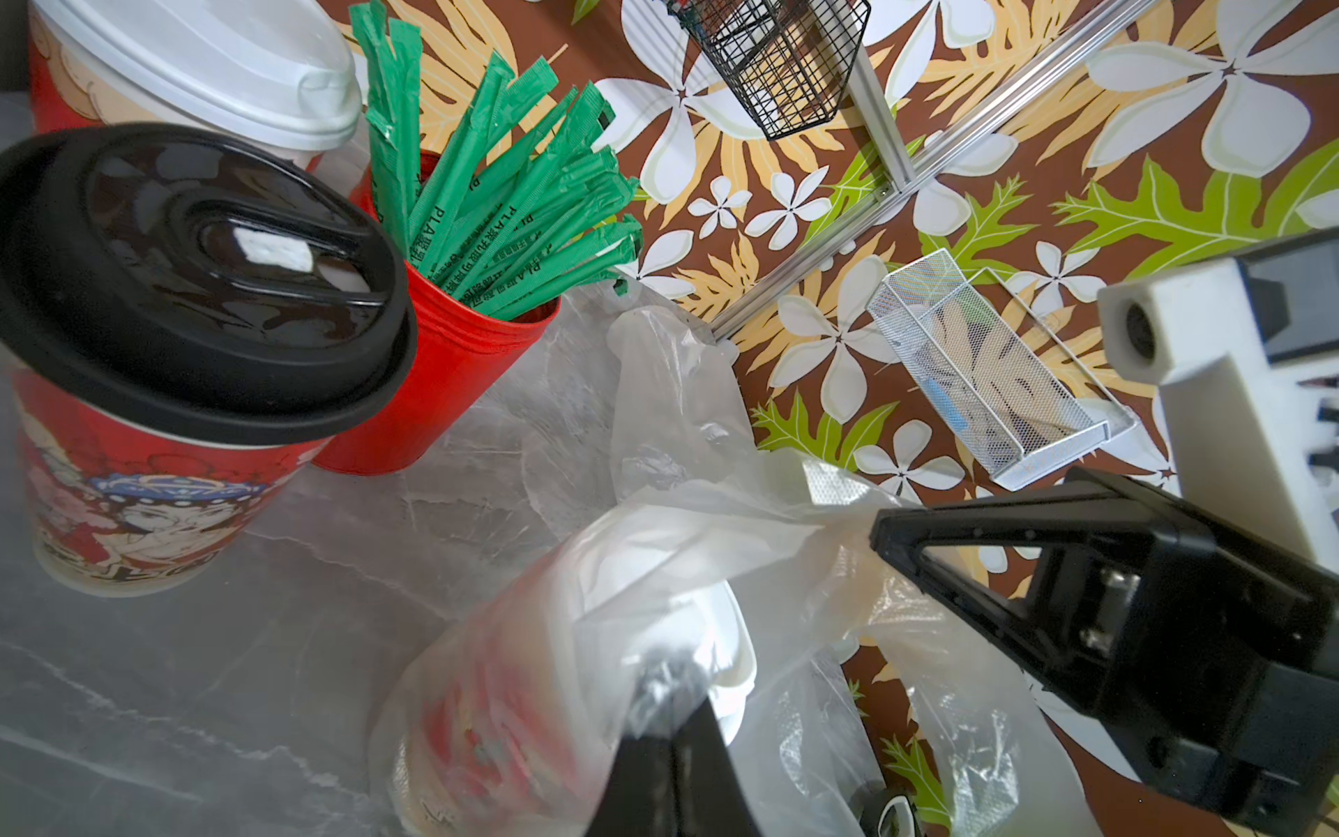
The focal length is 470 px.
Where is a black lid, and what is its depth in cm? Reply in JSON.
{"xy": [178, 251], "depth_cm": 10.7}
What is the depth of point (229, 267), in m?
0.12
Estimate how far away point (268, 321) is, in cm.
11.5
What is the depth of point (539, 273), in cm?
26.2
